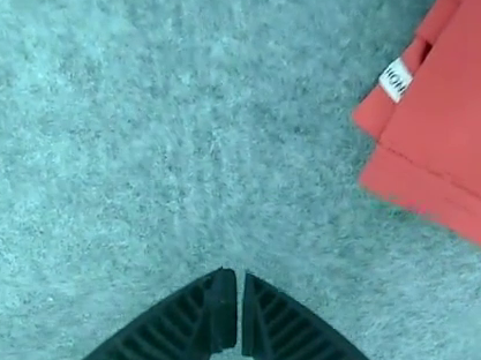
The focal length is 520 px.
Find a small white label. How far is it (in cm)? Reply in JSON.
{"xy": [397, 79], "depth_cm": 19.6}
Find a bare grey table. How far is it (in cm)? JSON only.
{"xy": [65, 96], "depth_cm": 21.4}
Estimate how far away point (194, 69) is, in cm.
21.0
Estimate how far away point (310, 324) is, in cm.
11.2
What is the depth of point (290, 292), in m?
0.245
